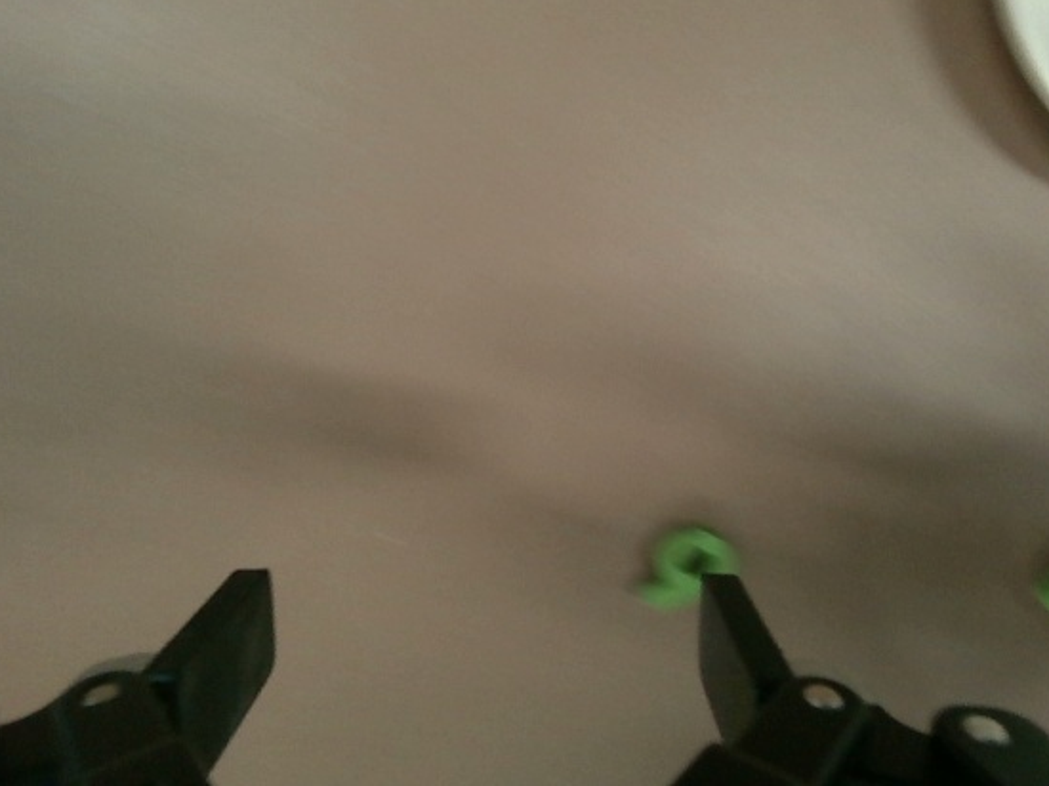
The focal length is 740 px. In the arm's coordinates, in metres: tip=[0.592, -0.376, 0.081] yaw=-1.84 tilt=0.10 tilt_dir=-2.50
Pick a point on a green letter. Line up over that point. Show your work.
Green letter: at (687, 559)
Where the gripper would land: (481, 480)
Error right in the picture ≈ 0.072 m
Error up in the picture ≈ -0.032 m
Picture right, in the arm's axes = (cos(yaw), sin(yaw)) = (cos(-1.84), sin(-1.84)) = (-0.266, -0.964)
Picture up, in the arm's axes = (-sin(yaw), cos(yaw)) = (0.964, -0.266)
Move = error right * picture right + error up * picture up = 0.072 * (-0.266, -0.964) + (-0.032) * (0.964, -0.266) = (-0.050, -0.061) m
New position = tip + move = (0.592, -0.376) + (-0.050, -0.061) = (0.542, -0.437) m
Distance to move = sqrt((-0.050)^2 + (-0.061)^2) = 0.079 m
Lined up already (within 0.02 m)? 0.079 >= 0.02, so no
